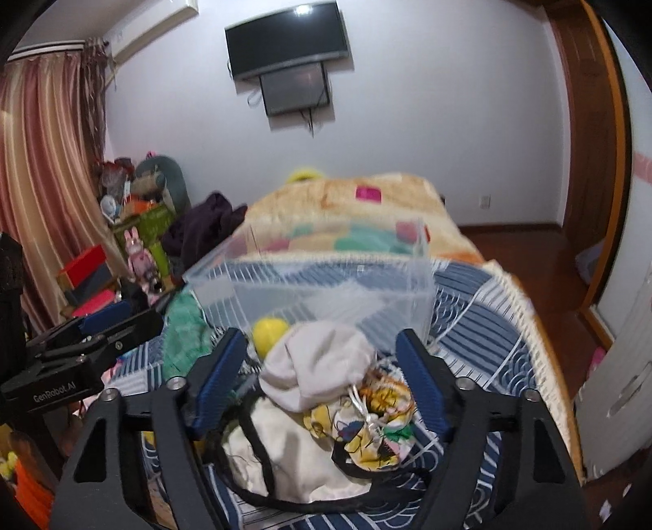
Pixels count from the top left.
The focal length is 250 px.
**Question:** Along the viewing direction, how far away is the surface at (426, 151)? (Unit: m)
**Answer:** About 1.367 m

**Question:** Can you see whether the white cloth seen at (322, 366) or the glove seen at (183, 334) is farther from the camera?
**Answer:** The glove

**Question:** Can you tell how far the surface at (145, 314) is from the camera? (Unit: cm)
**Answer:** About 13.4 cm

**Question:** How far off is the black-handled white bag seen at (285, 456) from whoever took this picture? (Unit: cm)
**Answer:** About 12.9 cm

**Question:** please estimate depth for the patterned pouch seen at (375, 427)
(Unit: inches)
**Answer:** About 4.7 in

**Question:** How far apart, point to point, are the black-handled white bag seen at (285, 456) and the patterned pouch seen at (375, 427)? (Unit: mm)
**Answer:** About 62 mm

